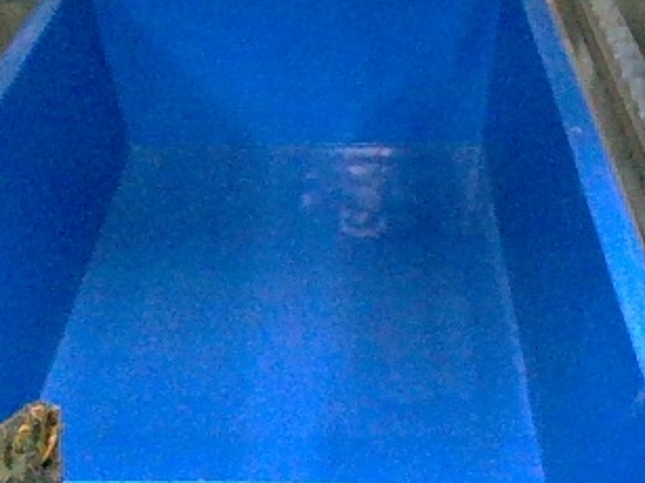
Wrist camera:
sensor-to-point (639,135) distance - 666 millimetres
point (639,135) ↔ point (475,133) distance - 143 millimetres
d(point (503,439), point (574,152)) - 179 millimetres
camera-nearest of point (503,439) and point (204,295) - Point (503,439)
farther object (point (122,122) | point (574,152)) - Point (122,122)
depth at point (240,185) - 723 millimetres
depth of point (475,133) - 746 millimetres
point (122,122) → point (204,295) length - 224 millimetres
